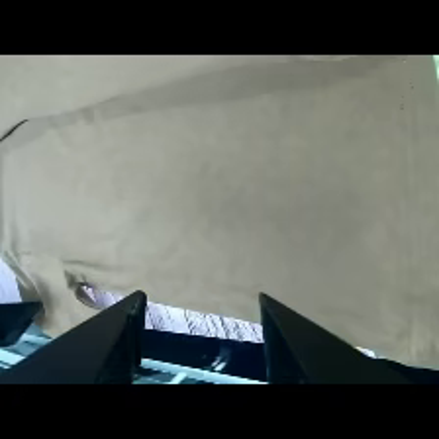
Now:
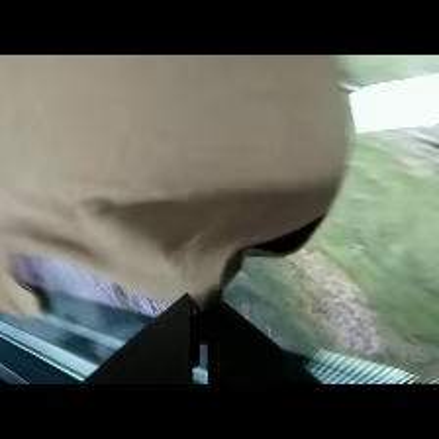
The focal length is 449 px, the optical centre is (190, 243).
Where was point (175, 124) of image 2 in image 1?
[291, 175]
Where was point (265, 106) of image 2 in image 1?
[373, 163]
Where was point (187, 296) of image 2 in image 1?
on the gripper
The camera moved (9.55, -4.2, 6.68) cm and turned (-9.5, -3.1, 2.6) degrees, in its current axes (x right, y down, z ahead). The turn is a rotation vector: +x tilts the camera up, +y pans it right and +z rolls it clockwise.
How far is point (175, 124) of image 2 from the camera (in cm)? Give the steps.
Same point in image 1: (291, 175)
Lens distortion: small
With the camera's turn undone = (291, 175) rotated by (9.5, 3.1, -2.6) degrees = (317, 89)
Disparity in x = 317 − 175 = 142 px
Pixels from centre = 317 − 190 = 127 px
Depth = (focal length × move right − pixels from centre × move ahead) ÷ disparity = (449 × 9.55 − 127 × 6.68) ÷ 142 = (4287.95 − 848.36) ÷ 142 = 3439.59 ÷ 142 = 24.2 cm
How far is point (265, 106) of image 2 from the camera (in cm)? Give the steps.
Same point in image 1: (373, 163)
Lens distortion: small
With the camera's turn undone = (373, 163) rotated by (9.5, 3.1, -2.6) degrees = (406, 70)
Disparity in x = 406 − 265 = 141 px
Pixels from centre = 406 − 190 = 216 px
Depth = (focal length × move right − pixels from centre × move ahead) ÷ disparity = (449 × 9.55 − 216 × 6.68) ÷ 141 = (4287.95 − 1442.88) ÷ 141 = 2845.07 ÷ 141 = 20.2 cm
